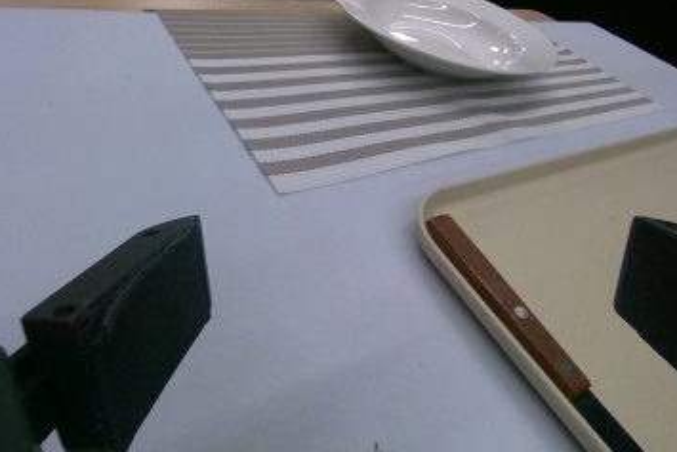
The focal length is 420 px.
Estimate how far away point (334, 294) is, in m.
0.179
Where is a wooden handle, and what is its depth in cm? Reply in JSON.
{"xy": [492, 288], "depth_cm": 18.1}
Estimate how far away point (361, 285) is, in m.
0.185
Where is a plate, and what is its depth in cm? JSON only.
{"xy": [451, 33], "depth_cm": 43.2}
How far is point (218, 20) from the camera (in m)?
0.350
